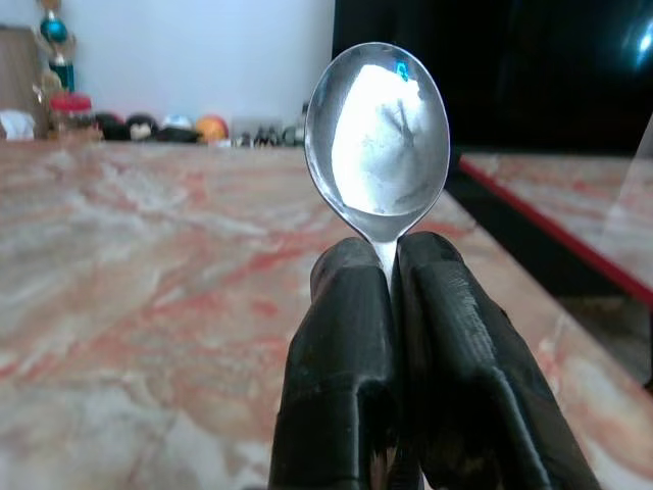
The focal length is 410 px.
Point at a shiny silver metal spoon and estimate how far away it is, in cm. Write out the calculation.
Pixel: (379, 138)
Edge pixels: (323, 73), (434, 201)
Size in the image = sqrt((434 - 323)^2 + (201 - 73)^2) = 169 px
Real size ≈ 4.9 cm
Depth = focal length * real size / size in the image = 410 * 4.9 / 169 = 11.9 cm
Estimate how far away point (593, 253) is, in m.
0.489
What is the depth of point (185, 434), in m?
0.232
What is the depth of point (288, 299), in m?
0.364
